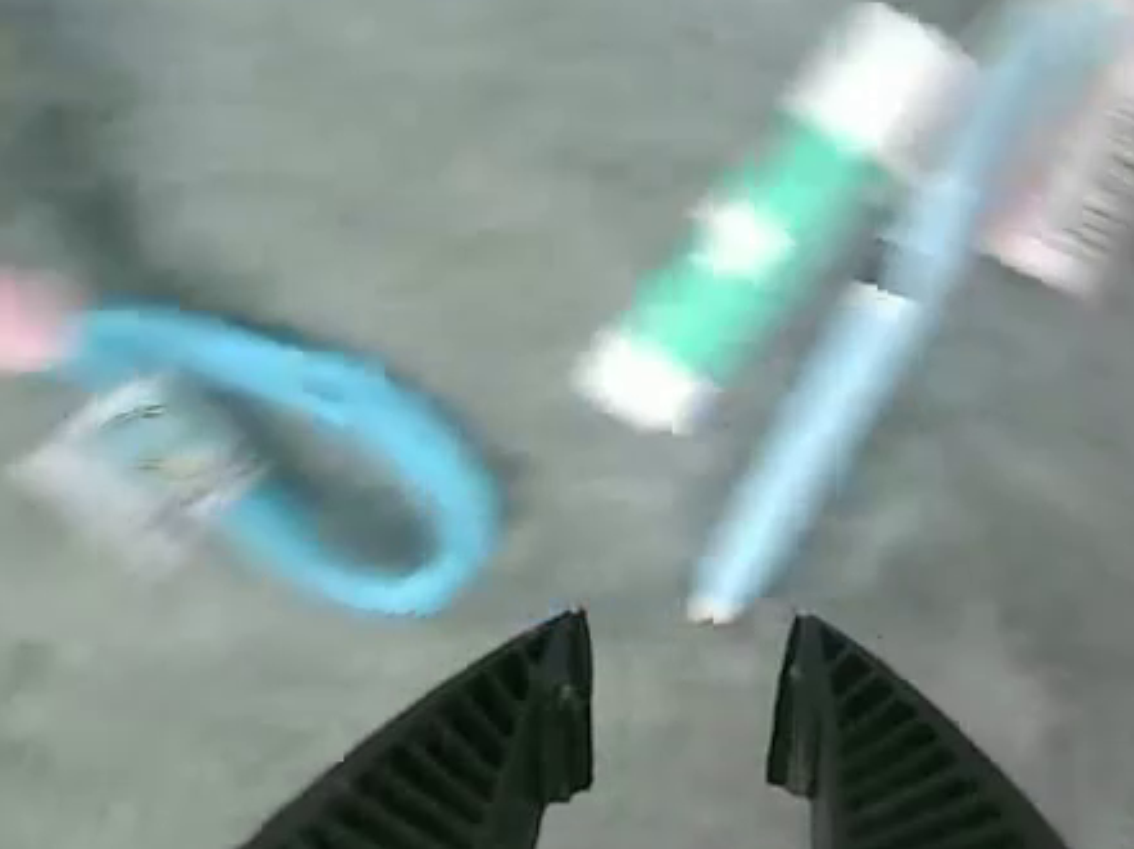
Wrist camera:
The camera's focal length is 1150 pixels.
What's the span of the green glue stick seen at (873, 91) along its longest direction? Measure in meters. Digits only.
0.094
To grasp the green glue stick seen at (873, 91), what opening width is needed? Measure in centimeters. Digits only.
2.6
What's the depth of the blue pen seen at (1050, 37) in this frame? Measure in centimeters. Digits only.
21.8
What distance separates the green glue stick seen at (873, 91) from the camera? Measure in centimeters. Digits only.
21.5
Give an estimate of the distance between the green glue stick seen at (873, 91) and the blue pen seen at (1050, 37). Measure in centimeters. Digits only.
3.5
